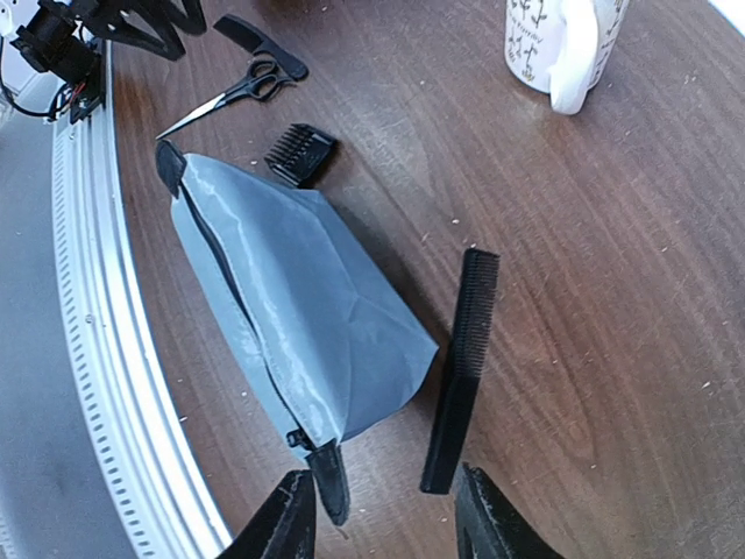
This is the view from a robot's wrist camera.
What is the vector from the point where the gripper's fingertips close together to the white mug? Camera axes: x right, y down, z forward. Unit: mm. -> 113, -198, 103
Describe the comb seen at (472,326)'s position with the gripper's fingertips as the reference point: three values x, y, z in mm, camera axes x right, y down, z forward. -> 62, -21, 168
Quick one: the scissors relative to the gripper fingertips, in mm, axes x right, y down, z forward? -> -115, -246, 253
